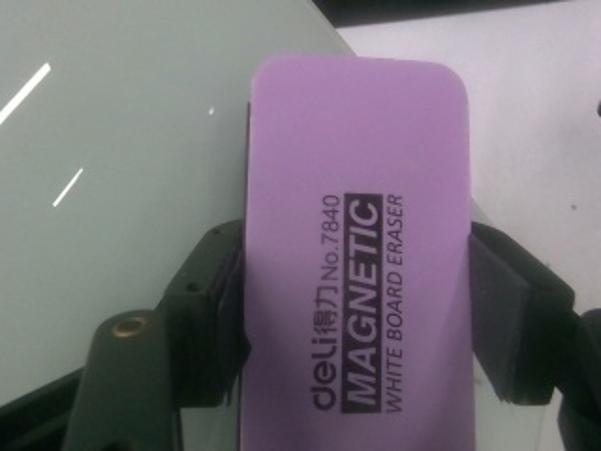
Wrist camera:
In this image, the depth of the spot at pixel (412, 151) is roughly 3 in.
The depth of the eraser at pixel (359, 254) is 3 in.
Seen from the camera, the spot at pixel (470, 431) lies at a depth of 3 in.
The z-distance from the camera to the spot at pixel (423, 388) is 3 in.
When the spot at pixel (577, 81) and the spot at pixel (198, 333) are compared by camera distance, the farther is the spot at pixel (577, 81).
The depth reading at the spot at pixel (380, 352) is 3 in.
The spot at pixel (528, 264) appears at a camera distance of 3 in.
